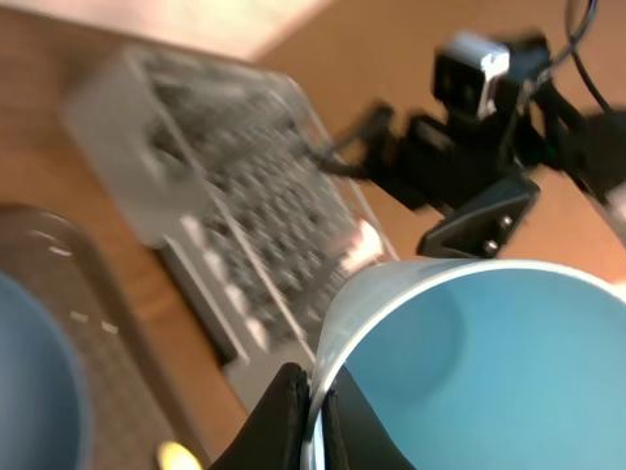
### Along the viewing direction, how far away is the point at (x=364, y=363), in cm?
approximately 14.9 centimetres

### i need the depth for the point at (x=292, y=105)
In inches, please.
approximately 31.2 inches

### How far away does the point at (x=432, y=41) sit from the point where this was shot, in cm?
approximately 83.2 centimetres

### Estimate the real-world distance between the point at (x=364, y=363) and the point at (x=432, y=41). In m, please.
approximately 0.834 metres

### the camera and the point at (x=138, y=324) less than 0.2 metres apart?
no

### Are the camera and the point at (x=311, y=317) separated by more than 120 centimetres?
no

